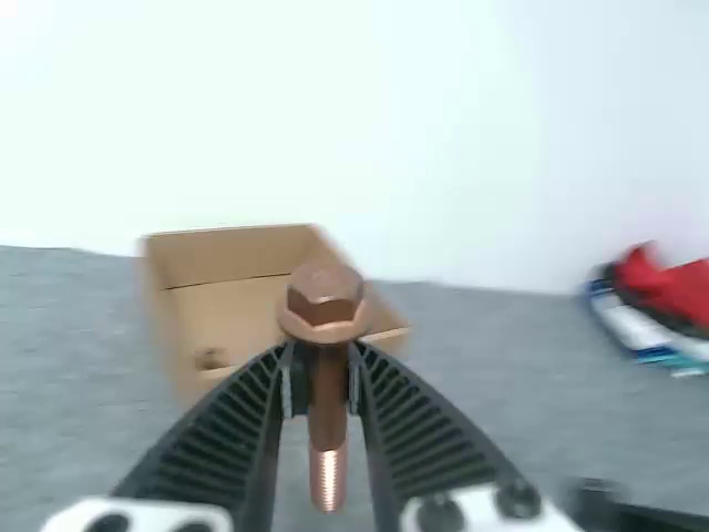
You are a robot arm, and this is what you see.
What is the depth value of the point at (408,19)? Depth: 18.7 in.
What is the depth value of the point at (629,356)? Depth: 26.4 in.
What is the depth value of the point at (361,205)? Depth: 22.8 in.
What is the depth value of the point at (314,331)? Depth: 4.3 in.
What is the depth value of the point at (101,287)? Depth: 19.1 in.
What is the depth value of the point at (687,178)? Depth: 26.7 in.
